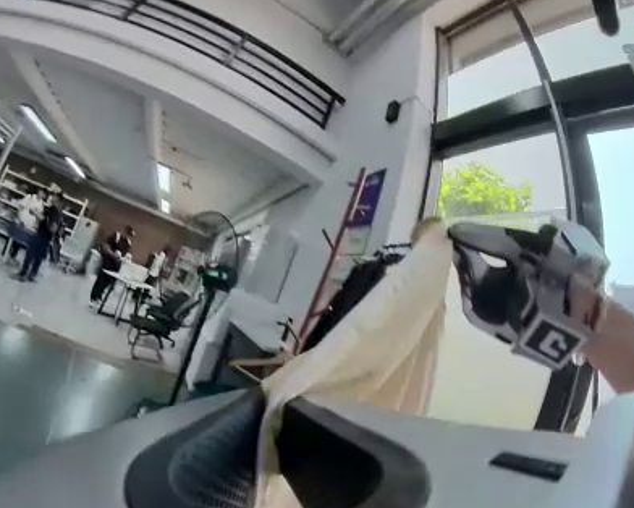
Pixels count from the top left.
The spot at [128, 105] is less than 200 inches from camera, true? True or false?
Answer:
true
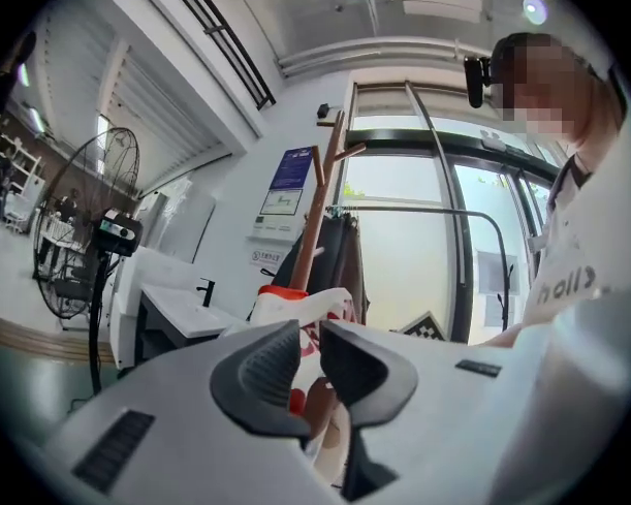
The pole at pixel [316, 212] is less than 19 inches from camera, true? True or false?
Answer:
true
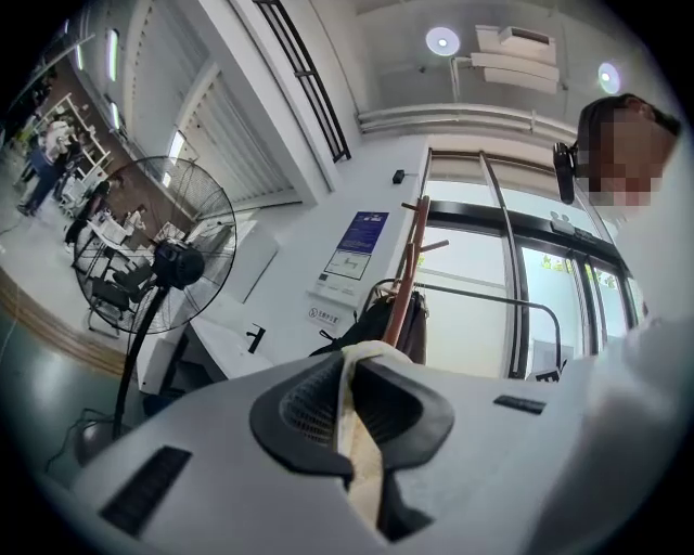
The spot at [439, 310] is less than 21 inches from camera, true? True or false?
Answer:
false
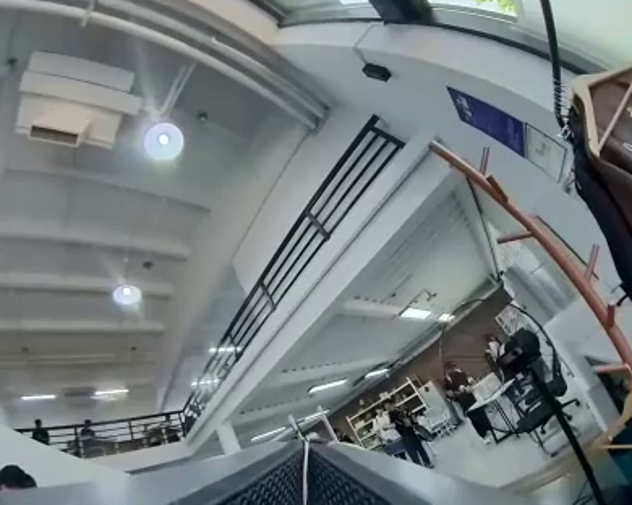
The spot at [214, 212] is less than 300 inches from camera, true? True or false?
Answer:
true
